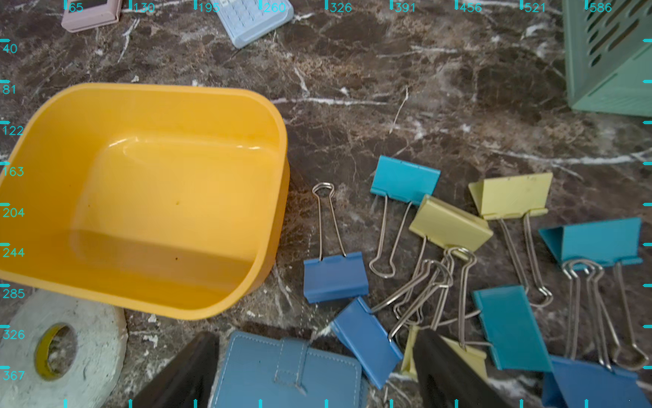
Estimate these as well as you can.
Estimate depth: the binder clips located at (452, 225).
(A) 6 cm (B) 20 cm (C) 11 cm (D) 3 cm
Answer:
B
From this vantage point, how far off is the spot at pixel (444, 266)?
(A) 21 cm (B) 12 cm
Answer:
A
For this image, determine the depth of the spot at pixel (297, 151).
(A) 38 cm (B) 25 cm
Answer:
B
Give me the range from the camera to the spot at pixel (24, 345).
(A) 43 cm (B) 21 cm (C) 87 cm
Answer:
B
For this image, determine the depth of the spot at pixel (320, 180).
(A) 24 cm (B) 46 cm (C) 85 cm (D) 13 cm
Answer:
A
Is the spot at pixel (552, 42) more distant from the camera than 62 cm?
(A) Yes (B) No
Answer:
B
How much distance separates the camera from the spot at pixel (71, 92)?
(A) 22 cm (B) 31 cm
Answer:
A
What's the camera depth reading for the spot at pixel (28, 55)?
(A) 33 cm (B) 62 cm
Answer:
A
